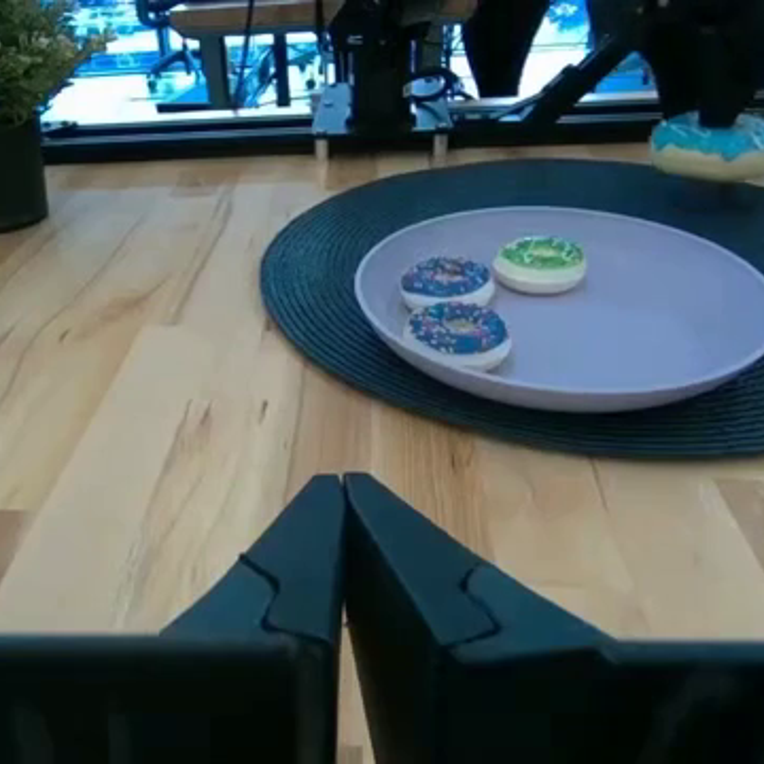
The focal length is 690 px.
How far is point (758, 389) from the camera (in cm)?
30.2
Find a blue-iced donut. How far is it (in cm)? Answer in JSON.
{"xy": [741, 151], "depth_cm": 43.0}
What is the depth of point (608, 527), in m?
0.248
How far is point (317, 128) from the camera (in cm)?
63.7
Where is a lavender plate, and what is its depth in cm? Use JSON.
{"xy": [629, 342], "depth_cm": 33.5}
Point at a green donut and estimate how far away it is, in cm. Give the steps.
Position in the image: (544, 253)
Endpoints: (501, 252), (582, 252)
Size in the image = 582 - 501 = 81 px
Real size: about 4.3 cm
Distance = focal length * real size / size in the image = 690 * 4.3 / 81 = 36.6 cm
